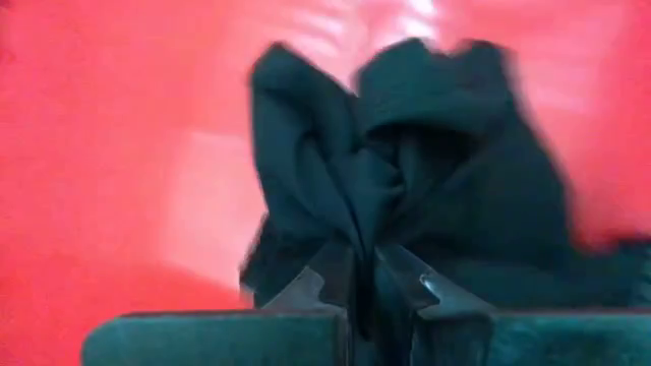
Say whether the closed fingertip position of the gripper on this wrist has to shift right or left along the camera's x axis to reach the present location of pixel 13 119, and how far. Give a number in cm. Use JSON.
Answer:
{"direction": "left", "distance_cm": 23.2}

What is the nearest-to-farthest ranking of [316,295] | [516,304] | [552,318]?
[552,318]
[316,295]
[516,304]

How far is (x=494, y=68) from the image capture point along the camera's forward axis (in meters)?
0.179

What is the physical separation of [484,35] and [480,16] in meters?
0.011

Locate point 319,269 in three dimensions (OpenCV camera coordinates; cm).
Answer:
(-0.2, 1.9, 7.4)

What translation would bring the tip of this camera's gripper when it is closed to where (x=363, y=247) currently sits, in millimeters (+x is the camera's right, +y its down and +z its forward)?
(0, -2, -19)

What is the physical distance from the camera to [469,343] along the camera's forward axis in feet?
0.128

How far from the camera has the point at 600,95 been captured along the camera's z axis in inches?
6.85

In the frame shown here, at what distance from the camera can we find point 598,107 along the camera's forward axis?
174mm

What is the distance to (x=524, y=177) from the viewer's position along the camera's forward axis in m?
0.163

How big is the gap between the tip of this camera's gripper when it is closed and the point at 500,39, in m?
0.150

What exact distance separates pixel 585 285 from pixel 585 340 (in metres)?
0.167

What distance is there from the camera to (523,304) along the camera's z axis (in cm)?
15.3

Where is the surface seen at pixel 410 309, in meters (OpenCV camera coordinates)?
(0.015, 0.022, 0.059)

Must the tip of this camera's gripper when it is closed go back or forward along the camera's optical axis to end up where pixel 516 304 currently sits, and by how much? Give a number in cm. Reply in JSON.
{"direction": "forward", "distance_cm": 4.2}

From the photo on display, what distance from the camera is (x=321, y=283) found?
68 millimetres

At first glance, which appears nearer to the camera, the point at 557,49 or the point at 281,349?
the point at 281,349

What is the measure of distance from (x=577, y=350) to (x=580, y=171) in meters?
0.180

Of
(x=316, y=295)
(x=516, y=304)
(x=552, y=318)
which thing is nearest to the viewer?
(x=552, y=318)

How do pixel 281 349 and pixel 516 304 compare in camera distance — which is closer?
pixel 281 349

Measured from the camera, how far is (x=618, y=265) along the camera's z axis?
0.550 feet

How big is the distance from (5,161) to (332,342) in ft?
1.002

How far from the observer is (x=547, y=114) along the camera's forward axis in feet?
0.585

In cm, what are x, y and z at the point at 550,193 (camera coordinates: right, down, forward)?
(11.4, 0.4, 16.7)

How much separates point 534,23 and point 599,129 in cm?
6.7

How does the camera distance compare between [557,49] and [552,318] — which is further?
[557,49]

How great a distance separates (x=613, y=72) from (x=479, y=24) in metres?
0.074
